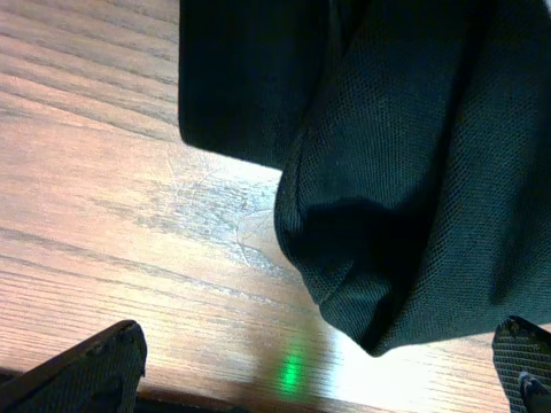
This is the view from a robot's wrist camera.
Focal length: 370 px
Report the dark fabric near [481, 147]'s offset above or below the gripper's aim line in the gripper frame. The up/down move of the end effector in its own frame that lines it up with the dark fabric near [481, 147] is 1.6 in up.
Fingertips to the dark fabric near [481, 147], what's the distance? Straight-line range from the fingertips to the dark fabric near [481, 147]: 2.8 in.
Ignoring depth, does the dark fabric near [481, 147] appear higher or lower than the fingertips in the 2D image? In the 2D image, the dark fabric near [481, 147] appears higher than the fingertips.
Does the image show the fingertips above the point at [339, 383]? Yes.
